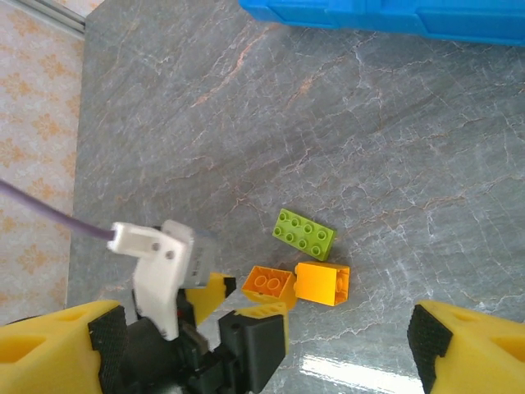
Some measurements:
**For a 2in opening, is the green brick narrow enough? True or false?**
True

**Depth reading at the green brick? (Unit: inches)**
12.7in

